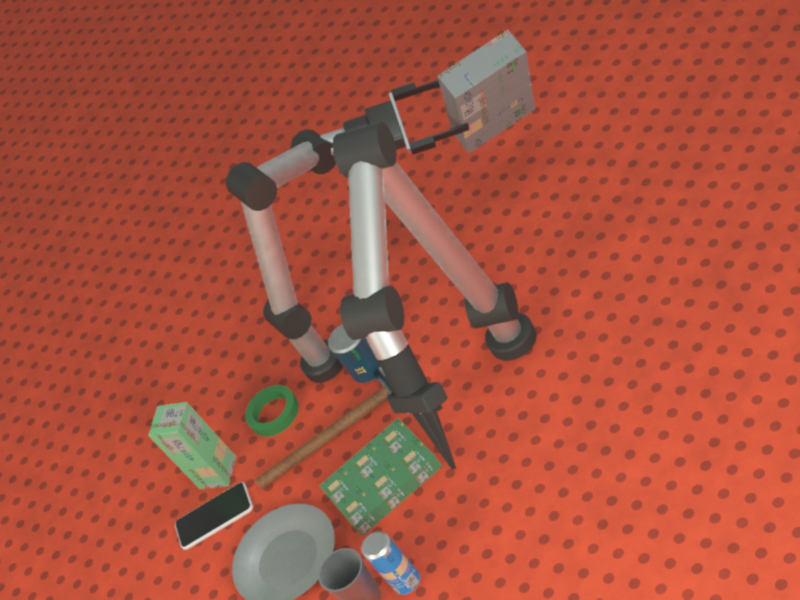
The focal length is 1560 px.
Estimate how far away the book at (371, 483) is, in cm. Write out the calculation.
Physical span ~ 19.1 cm
Endpoints: (341, 510), (420, 442)
Apparent span = sqrt((420 - 341)**2 + (510 - 442)**2) = 104 px
Depth = focal length * physical span / apparent span = 1560 * 19.1 / 104 = 286.5 cm
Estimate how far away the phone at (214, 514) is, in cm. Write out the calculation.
Physical span ~ 16.0 cm
Endpoints: (178, 536), (248, 494)
Apparent span = sqrt((248 - 178)**2 + (536 - 494)**2) = 82 px
Depth = focal length * physical span / apparent span = 1560 * 16.0 / 82 = 304.4 cm
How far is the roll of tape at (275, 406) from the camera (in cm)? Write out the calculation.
Physical span ~ 10.9 cm
Endpoints: (253, 429), (291, 391)
Apparent span = sqrt((291 - 253)**2 + (429 - 391)**2) = 54 px
Depth = focal length * physical span / apparent span = 1560 * 10.9 / 54 = 314.9 cm
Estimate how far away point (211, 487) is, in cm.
307.5
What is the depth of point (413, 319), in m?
3.127
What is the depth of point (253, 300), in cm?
337.0
